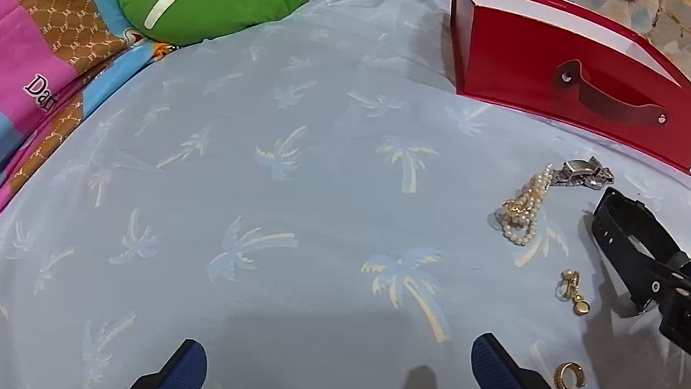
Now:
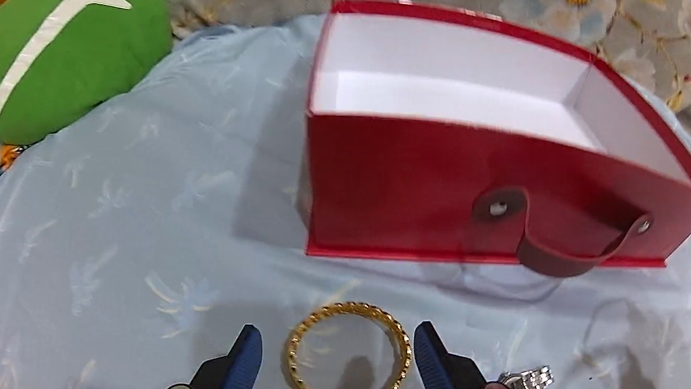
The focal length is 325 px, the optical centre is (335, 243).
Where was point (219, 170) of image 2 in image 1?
[388, 57]
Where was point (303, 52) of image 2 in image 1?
[428, 9]
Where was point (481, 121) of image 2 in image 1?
hidden
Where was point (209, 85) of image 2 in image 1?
[360, 19]
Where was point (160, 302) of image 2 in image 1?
[362, 103]
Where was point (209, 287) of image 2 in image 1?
[398, 99]
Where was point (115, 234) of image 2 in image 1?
[312, 76]
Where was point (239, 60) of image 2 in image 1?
[380, 8]
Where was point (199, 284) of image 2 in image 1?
[390, 97]
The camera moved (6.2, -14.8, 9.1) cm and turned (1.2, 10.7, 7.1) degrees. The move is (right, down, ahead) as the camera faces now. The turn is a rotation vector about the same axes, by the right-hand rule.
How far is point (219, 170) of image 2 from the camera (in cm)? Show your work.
Match in image 1: (388, 57)
Lens distortion: too large to triangulate
Depth ≈ 23.4 cm
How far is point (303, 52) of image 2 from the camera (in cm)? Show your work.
Match in image 1: (428, 9)
Lens distortion: too large to triangulate
Depth ≈ 34.1 cm
